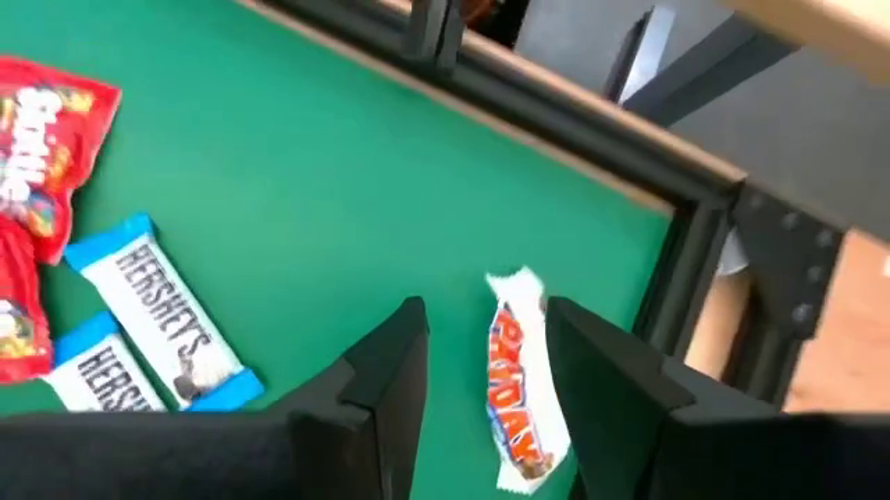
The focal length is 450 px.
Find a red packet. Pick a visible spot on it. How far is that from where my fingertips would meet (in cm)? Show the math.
Where the fingertips would meet: pixel (486, 326), depth ≈ 10.9 cm
Red packet: pixel (25, 347), depth ≈ 17.9 cm
Ahead = object depth - fingertip depth = 17.9 - 10.9 = 7.0 cm
Right of the fingertips ≈ -17.7 cm
Down from the fingertips ≈ 2.1 cm
Total distance = sqrt(ahead^2 + right^2 + down^2) = sqrt(7.0^2 + (-17.7)^2 + 2.1^2) = 19.1 cm
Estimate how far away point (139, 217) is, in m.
0.194
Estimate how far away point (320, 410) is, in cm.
5.8
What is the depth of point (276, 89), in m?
0.210
